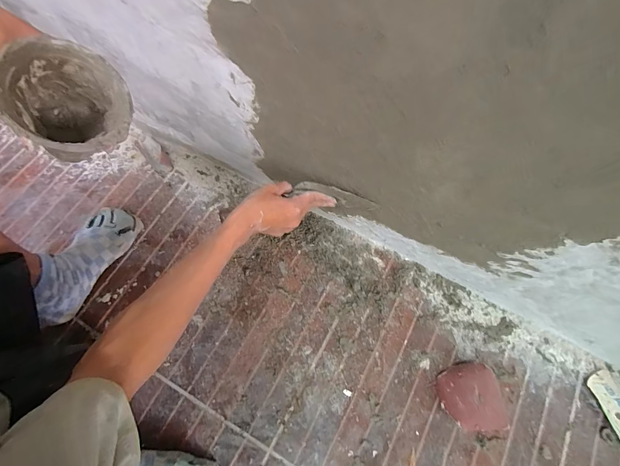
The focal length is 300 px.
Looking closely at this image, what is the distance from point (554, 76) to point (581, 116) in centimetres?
4.0

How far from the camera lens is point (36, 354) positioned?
0.38m

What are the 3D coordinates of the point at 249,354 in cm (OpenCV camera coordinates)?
(-10.1, 20.5, 50.2)

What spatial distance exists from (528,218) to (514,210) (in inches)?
0.76

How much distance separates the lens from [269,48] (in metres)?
0.31

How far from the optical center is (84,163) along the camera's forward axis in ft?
2.03

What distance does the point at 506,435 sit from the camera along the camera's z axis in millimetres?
463

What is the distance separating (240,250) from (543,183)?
0.45 m

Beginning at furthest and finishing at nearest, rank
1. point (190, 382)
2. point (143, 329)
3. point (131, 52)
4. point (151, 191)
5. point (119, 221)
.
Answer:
point (151, 191) → point (119, 221) → point (190, 382) → point (131, 52) → point (143, 329)

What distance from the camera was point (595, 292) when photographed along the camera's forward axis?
375 millimetres

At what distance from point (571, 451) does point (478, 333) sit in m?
0.21

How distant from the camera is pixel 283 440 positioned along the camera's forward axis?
461 mm

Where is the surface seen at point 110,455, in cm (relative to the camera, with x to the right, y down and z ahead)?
(-16.2, 18.0, 24.1)

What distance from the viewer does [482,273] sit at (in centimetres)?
47.3

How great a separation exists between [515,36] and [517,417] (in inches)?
21.40

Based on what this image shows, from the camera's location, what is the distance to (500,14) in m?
0.19

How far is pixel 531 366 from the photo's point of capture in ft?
1.65

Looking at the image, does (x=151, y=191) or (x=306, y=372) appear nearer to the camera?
(x=306, y=372)

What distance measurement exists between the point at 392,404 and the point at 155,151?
0.66 metres

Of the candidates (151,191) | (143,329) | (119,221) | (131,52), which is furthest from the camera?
(151,191)

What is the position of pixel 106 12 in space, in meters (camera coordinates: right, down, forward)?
(-0.266, -0.288, 0.389)

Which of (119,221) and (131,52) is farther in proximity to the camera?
(119,221)

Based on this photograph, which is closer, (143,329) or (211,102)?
(143,329)
